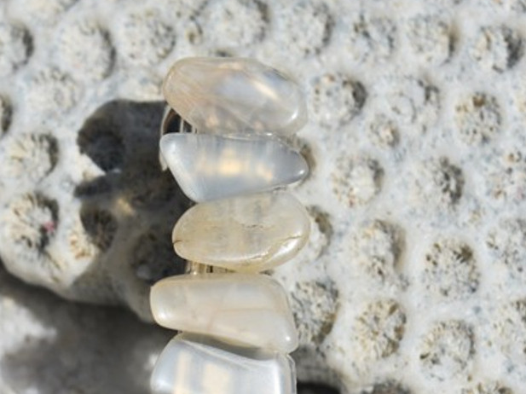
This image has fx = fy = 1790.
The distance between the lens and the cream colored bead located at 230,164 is 125 millimeters.
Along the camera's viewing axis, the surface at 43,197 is 138 millimeters out.
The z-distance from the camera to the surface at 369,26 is 134 millimeters.
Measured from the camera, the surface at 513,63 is 132 millimeters away.
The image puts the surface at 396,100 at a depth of 133 millimeters.
